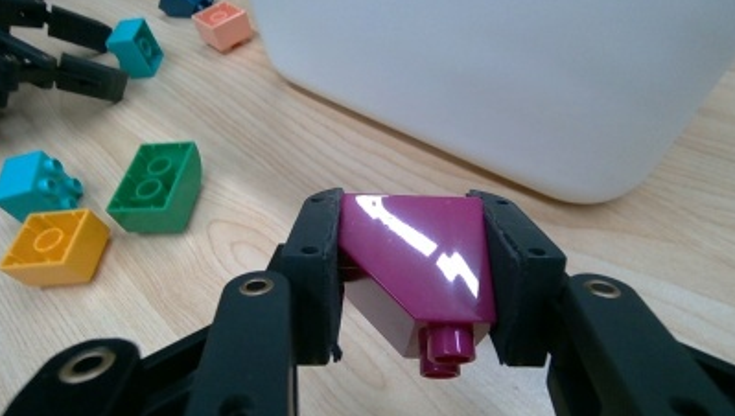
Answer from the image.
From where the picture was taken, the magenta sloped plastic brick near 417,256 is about 4 inches away.
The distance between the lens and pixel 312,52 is 9 inches.
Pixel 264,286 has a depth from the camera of 3 inches.
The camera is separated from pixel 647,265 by 7 inches.
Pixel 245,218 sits 8 inches from the camera.
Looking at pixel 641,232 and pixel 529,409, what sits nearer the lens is pixel 529,409.
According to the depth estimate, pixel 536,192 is 8 inches from the camera.
